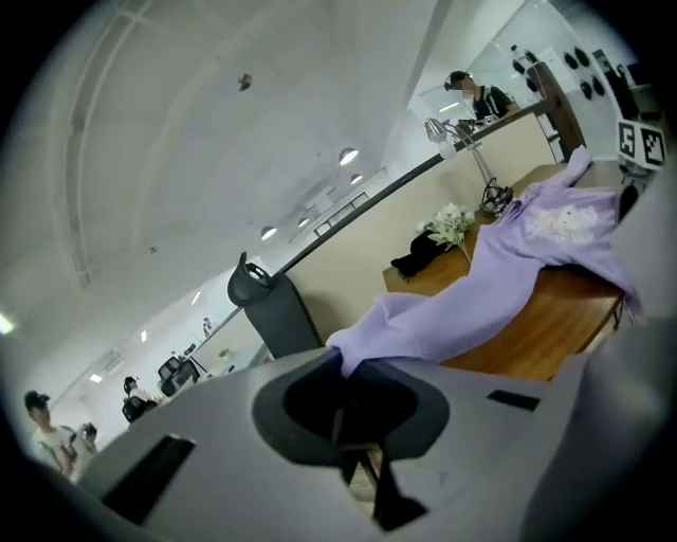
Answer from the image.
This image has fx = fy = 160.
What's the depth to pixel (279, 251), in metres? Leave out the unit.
5.730
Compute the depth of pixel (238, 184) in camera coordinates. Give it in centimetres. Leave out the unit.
299.8
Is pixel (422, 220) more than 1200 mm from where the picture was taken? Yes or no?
No
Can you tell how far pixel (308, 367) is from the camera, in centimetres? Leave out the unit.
7.4
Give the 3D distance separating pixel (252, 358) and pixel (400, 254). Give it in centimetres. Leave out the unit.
96.2
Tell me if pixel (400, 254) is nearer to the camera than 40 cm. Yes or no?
No
